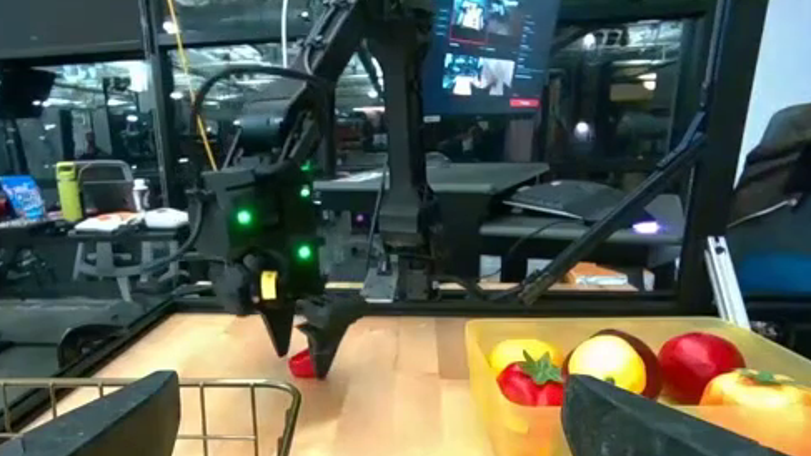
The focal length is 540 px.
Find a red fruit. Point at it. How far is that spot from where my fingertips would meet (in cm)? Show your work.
Where the fingertips would meet: at (378, 394), depth ≈ 11.0 cm
Red fruit: at (698, 355), depth ≈ 39.9 cm
Ahead = object depth − fingertip depth = 39.9 − 11.0 = 28.9 cm
Right of the fingertips ≈ 26.7 cm
Down from the fingertips ≈ 2.2 cm
Distance = √(ahead² + right² + down²) = √(28.9² + 26.7² + 2.2²) = 39.4 cm
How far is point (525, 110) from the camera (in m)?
1.429
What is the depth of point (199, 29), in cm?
312.1
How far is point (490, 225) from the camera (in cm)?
110.9
